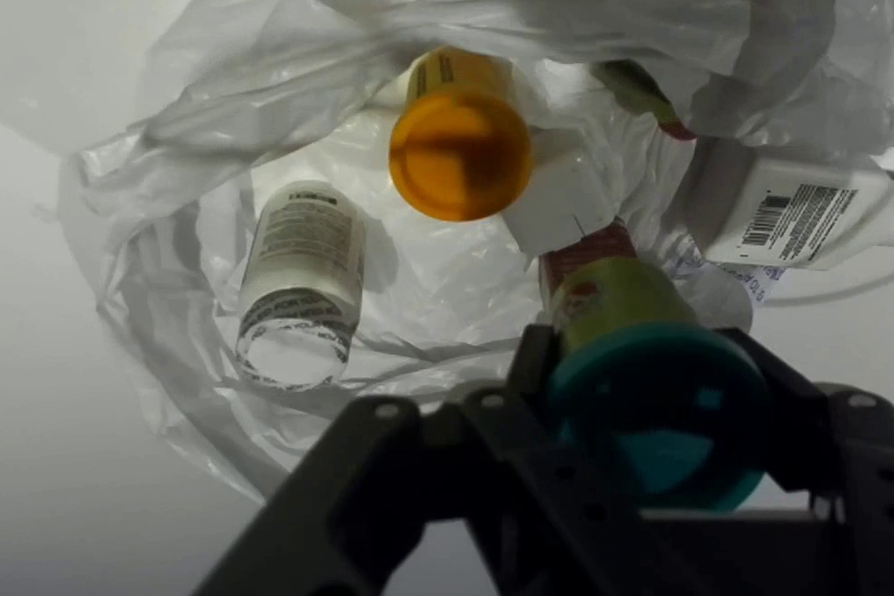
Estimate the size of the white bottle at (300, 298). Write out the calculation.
Real size ~ 8.9 cm
Edge pixels: (292, 390), (311, 181)
Apparent size = sqrt((311 - 292)**2 + (390 - 181)**2) = 210 px
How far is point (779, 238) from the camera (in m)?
0.30
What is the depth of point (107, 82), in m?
0.26
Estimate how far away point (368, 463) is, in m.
0.10
